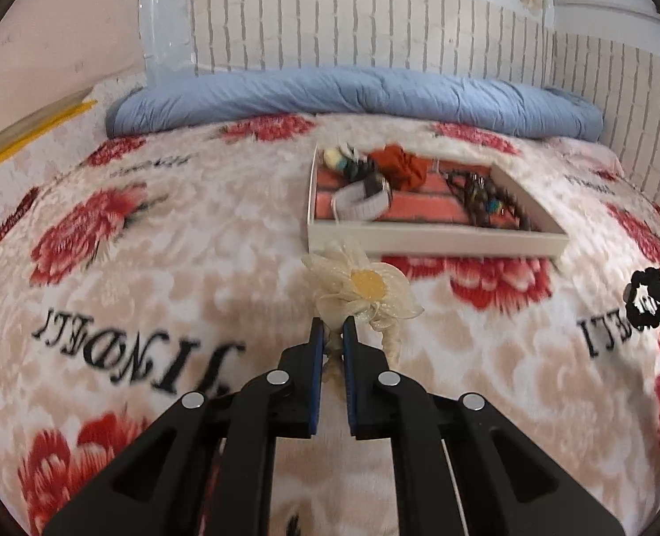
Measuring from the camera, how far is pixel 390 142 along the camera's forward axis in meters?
0.529

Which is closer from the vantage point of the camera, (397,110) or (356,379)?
(356,379)

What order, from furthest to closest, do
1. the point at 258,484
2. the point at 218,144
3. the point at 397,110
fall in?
the point at 397,110, the point at 218,144, the point at 258,484

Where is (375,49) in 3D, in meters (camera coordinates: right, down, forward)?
(0.199, -0.951, 0.904)

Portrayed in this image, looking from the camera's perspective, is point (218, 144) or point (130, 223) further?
point (218, 144)

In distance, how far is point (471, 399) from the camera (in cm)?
6.6

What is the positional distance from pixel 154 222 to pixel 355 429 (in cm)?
35.7

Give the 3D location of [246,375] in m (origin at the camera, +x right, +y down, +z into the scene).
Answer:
(-0.057, 0.074, 0.172)

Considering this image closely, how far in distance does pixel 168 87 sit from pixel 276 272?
0.965 m

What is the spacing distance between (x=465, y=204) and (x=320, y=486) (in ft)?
1.183

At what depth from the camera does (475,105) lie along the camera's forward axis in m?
0.686

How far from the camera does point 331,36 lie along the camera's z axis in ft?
2.828

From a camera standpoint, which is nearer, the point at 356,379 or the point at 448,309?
the point at 356,379

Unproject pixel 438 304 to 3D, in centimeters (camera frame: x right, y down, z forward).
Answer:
(9.3, 3.2, 22.3)

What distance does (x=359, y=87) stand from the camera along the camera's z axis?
69.2cm

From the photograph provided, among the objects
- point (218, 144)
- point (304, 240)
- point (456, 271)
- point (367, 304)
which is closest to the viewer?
point (367, 304)

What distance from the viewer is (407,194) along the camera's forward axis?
0.354 m

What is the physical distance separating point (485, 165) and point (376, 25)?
94.6cm

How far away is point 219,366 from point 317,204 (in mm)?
222

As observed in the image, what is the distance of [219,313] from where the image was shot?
0.211 m

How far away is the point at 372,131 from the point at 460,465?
0.664 m

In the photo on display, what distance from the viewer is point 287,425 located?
6.5 centimetres

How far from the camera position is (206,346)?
0.186 metres
